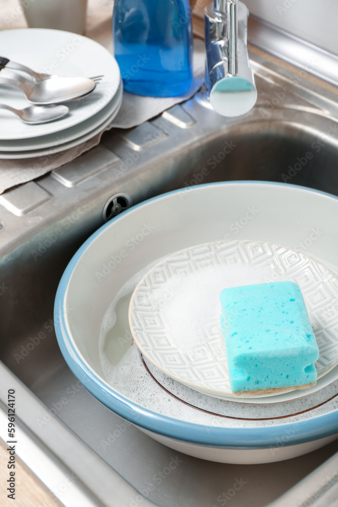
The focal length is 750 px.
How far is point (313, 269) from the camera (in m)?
0.71
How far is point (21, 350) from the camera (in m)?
0.75
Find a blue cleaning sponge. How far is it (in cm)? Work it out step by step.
Position in the image: (268, 337)
Opposite edges: (252, 285), (283, 387)
Apparent size = √((283 − 252)² + (387 − 285)²) = 107 px
True size ≈ 8.5 cm
Depth = focal length × true size ÷ apparent size = 750 × 8.5 ÷ 107 = 59.6 cm
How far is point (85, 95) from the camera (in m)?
0.78
